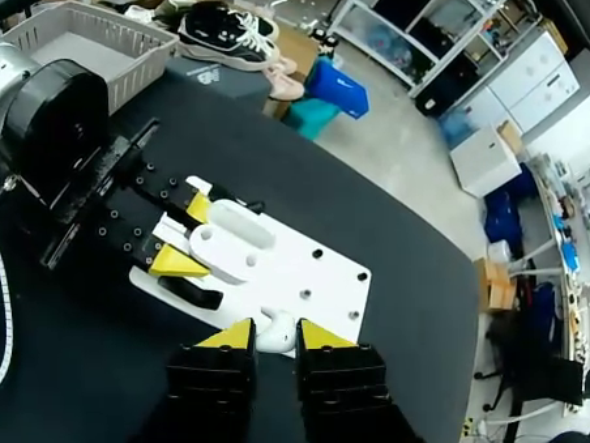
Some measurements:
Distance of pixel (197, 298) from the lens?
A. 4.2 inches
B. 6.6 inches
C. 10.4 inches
C. 10.4 inches
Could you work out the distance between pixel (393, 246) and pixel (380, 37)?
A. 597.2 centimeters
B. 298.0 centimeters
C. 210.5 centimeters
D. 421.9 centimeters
B. 298.0 centimeters
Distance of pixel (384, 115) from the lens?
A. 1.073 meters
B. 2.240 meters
B. 2.240 meters
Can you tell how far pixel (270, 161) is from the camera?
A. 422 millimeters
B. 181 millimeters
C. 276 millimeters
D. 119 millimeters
A. 422 millimeters
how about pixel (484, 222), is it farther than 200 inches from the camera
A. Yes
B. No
B. No
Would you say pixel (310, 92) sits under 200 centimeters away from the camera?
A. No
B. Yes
B. Yes
